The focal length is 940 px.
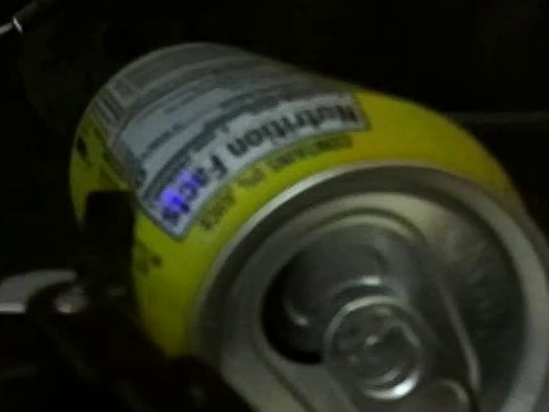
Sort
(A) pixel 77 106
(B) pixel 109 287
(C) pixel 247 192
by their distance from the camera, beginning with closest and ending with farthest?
(B) pixel 109 287 < (C) pixel 247 192 < (A) pixel 77 106

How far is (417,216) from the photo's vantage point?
158mm

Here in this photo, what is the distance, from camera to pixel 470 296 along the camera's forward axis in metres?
0.161

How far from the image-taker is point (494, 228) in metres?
0.158

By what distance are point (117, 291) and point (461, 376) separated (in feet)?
0.205

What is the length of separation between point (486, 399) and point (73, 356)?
0.077 meters

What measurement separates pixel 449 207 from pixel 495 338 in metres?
0.022

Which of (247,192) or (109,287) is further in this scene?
(247,192)

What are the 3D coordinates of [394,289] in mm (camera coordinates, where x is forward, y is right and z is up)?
(158, 19, -13)

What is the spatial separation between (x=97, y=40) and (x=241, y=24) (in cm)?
8.8

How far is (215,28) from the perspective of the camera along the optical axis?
0.527 m

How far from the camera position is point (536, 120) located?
60.6cm

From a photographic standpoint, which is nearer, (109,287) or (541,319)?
(109,287)

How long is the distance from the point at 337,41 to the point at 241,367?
424 millimetres

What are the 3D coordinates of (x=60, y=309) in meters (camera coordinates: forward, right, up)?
(0.118, -0.027, -0.013)

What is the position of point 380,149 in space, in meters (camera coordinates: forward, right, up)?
(0.155, 0.017, 0.009)

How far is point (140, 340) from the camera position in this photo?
0.112 metres

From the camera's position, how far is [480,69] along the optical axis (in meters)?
0.596

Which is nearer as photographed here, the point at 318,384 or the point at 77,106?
the point at 318,384

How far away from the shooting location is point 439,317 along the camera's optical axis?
0.519 ft

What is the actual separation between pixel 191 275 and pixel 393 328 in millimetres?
34

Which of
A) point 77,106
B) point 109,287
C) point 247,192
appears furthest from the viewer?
point 77,106

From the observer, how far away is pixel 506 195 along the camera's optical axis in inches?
6.34
